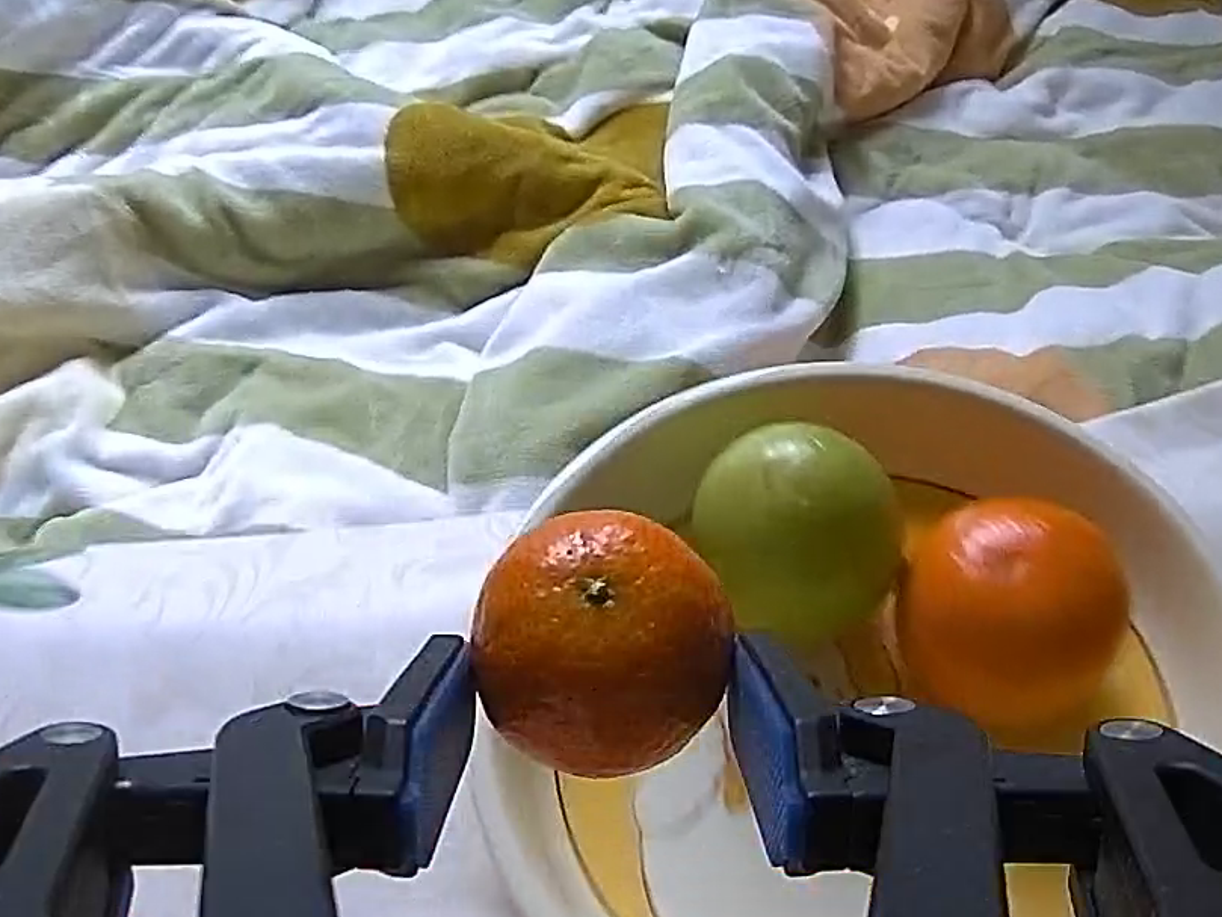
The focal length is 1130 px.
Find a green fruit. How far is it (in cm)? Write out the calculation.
Pixel: (796, 531)
Edge pixels: (749, 429), (854, 629)
Size in the image = √((854 − 749)² + (629 − 429)²) = 226 px
True size ≈ 5.3 cm
Distance from the camera = focal length × true size / size in the image = 1130 × 5.3 / 226 = 26.5 cm
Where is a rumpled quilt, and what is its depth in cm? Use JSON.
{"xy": [242, 138], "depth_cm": 65.3}
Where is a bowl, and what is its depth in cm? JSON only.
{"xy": [1194, 546], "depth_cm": 26.2}
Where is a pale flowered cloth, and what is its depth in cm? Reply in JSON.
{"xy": [242, 606], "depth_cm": 28.6}
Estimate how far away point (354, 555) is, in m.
0.31
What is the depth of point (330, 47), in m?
0.80
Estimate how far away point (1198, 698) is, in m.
0.25
